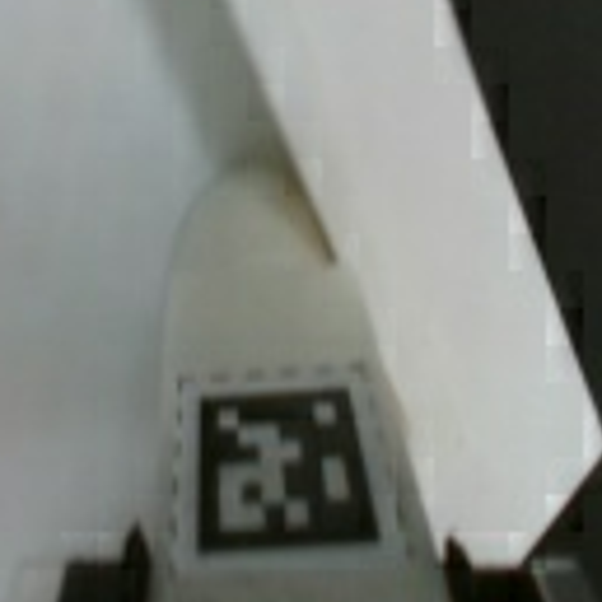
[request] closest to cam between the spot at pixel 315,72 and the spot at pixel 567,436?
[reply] the spot at pixel 315,72
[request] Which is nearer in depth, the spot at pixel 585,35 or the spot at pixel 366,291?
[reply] the spot at pixel 366,291
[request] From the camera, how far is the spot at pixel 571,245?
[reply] approx. 16.2 cm
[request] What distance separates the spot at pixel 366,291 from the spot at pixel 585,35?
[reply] approx. 6.0 cm
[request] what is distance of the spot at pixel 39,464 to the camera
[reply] approx. 15.2 cm
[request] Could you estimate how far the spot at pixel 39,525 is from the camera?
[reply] approx. 15.6 cm
